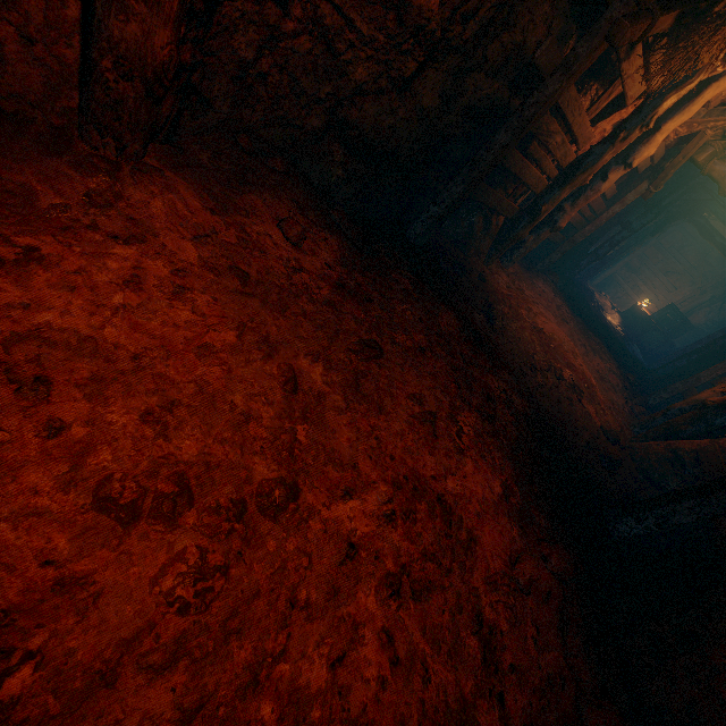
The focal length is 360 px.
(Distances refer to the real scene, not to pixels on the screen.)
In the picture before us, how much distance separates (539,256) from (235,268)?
10.5 meters

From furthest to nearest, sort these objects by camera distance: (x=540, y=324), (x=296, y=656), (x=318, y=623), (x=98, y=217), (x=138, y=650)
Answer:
(x=540, y=324), (x=98, y=217), (x=318, y=623), (x=296, y=656), (x=138, y=650)

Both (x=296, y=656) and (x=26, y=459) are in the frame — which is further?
(x=296, y=656)

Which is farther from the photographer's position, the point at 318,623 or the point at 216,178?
the point at 216,178

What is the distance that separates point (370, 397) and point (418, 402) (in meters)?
0.42

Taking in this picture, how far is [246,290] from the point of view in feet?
7.90

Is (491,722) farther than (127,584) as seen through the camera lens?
Yes

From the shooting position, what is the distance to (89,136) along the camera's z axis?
2.03 meters

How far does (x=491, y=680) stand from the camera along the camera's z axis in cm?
194

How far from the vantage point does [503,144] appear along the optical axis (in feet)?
13.7

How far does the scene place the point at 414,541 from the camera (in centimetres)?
207

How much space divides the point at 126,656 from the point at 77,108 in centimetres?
260

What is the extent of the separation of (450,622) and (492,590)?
0.42 m

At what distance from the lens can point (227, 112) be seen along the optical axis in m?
3.04

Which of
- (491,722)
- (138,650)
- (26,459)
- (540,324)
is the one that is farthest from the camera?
(540,324)

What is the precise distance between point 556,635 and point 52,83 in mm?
4355

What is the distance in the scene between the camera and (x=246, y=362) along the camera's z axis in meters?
2.08

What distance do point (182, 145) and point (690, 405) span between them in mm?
8060

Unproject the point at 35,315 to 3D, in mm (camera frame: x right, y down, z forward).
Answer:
(-1398, -201, 1551)

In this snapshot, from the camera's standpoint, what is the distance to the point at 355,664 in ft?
5.07

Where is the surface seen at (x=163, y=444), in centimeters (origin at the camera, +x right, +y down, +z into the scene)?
(-86, 35, 157)

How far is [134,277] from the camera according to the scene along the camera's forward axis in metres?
1.88

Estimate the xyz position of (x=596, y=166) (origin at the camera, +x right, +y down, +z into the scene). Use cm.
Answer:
(365, -308, 569)
